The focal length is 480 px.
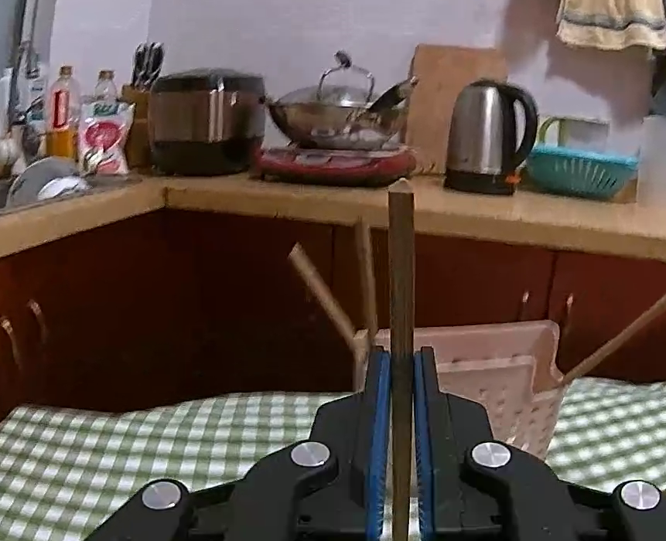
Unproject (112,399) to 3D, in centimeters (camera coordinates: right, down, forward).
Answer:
(-40.8, 23.5, 78.4)

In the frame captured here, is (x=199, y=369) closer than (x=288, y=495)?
No

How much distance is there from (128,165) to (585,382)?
1133mm

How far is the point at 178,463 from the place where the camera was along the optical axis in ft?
1.39

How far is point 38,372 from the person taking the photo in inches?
24.00

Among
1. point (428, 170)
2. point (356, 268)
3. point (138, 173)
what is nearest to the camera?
point (356, 268)

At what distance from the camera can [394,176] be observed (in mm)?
938

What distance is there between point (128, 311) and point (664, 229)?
956 mm

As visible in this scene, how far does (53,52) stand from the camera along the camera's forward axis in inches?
42.76

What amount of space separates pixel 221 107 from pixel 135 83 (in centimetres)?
33.4

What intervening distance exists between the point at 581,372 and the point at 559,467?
0.13 meters

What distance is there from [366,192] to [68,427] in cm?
62.3

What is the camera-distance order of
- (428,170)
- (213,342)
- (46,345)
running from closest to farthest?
(46,345), (213,342), (428,170)

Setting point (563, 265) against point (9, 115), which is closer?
point (563, 265)

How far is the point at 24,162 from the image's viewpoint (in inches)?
38.11

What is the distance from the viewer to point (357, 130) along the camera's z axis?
3.090 ft

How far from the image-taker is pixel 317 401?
0.56 meters

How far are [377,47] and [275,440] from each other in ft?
3.60

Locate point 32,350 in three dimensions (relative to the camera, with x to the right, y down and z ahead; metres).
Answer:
(-0.452, 0.122, 0.601)

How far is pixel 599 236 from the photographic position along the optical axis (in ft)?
2.09

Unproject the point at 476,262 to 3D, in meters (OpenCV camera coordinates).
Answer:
(0.224, -0.012, 0.726)

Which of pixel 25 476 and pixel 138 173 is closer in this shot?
pixel 25 476

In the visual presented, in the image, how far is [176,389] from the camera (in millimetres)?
987
